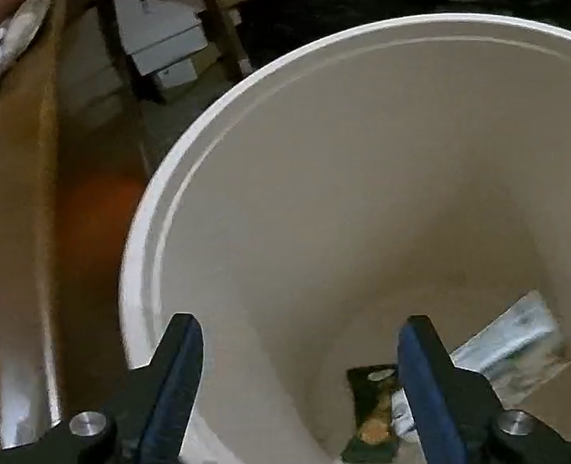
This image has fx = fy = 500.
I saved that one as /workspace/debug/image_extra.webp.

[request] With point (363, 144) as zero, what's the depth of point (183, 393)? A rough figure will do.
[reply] -20 cm
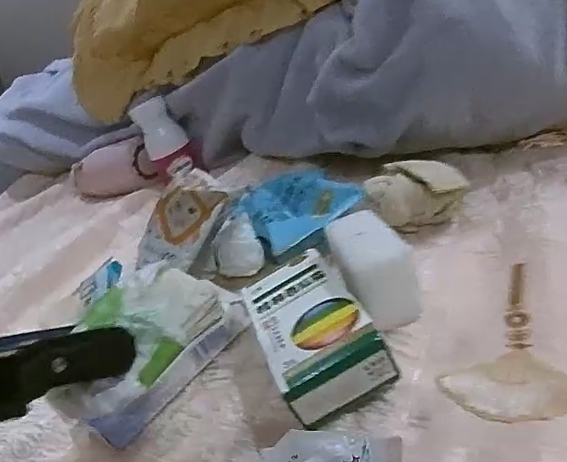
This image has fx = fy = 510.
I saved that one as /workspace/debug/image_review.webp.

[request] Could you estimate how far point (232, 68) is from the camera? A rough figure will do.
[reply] 45 cm
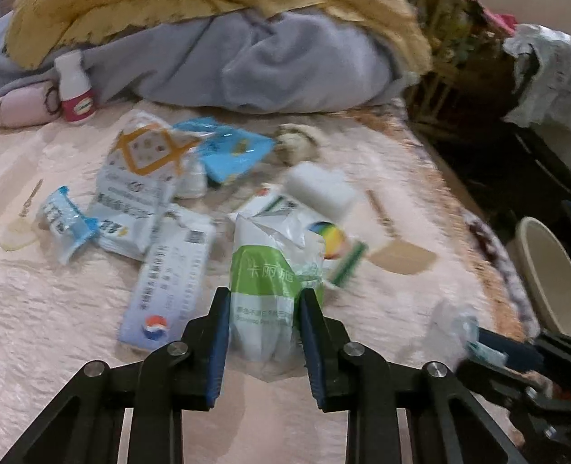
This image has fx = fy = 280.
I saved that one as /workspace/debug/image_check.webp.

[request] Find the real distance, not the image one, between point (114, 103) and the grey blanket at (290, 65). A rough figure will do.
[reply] 26 cm
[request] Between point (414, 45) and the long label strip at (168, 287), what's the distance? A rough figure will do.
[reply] 45 cm
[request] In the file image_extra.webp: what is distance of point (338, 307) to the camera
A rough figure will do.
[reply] 38 cm
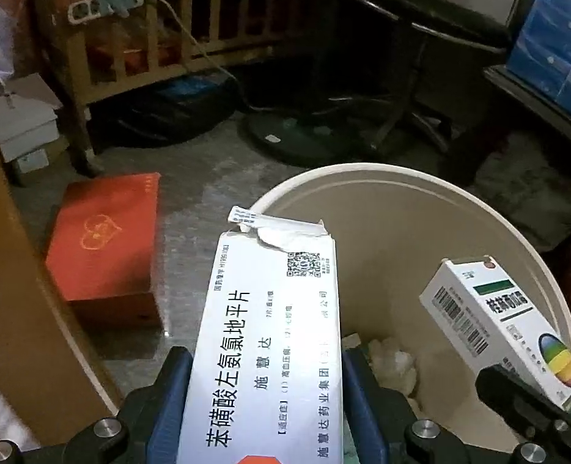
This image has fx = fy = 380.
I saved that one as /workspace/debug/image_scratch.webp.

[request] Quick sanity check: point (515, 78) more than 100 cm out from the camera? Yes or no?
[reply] No
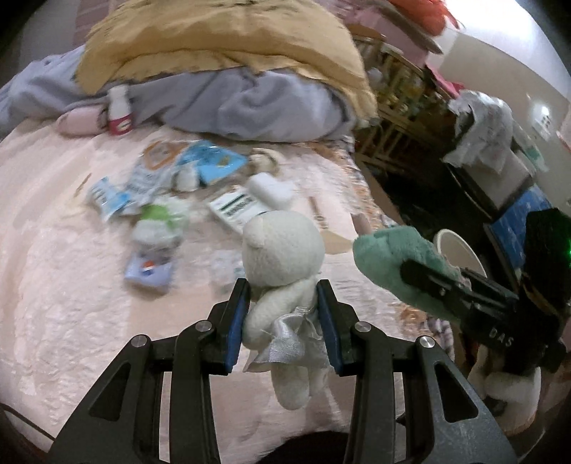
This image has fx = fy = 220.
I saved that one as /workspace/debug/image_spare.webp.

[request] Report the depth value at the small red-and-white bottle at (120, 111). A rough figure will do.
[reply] 29 cm
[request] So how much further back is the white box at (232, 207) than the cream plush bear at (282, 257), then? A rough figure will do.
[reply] 16 cm
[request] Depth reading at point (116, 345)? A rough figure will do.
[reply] 14 cm
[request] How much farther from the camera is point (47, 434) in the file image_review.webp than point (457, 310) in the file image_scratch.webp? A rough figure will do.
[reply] 12 cm
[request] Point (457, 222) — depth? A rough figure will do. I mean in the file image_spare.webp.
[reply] 111 cm
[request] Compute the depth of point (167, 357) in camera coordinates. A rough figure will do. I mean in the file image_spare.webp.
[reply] 6 cm
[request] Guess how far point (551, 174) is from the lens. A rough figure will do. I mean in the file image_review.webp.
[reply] 30 cm
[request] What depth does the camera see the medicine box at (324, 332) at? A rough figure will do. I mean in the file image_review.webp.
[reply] 22 cm
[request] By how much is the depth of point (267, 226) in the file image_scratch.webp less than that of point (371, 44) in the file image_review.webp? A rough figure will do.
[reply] 18 cm
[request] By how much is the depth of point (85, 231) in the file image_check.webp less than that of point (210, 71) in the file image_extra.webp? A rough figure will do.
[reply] 89 cm
